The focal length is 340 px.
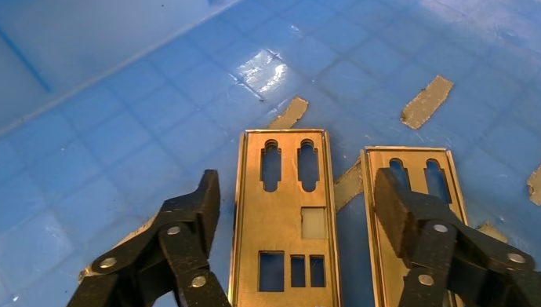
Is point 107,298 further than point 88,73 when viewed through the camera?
No

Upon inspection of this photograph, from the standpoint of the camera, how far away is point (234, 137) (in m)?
0.19

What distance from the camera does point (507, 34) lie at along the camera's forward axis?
23.0 cm

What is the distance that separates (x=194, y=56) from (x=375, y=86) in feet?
0.40

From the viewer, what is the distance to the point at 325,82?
0.21 m

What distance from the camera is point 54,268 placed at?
158 mm

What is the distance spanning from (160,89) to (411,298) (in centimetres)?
18.8

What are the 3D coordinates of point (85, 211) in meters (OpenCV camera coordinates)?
(-0.095, 0.030, 0.173)

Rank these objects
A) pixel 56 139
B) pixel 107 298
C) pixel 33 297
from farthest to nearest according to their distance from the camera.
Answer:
pixel 56 139 > pixel 33 297 > pixel 107 298

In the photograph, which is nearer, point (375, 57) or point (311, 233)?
point (311, 233)

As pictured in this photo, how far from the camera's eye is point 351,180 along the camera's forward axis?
0.582ft

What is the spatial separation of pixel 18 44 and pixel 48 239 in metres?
0.11

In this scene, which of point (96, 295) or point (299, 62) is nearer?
point (96, 295)

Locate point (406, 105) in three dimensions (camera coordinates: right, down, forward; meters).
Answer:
(0.081, -0.028, 0.202)

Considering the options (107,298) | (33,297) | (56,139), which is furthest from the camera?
(56,139)

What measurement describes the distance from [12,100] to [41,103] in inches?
0.58

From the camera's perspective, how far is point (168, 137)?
0.20 m

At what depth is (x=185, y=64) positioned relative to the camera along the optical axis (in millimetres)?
230

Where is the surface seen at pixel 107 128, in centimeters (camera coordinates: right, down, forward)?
(-9.7, -1.5, 20.4)

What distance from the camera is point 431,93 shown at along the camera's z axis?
8.12 inches

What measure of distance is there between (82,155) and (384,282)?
17.2cm

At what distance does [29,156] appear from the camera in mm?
195

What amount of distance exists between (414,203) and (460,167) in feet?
0.23
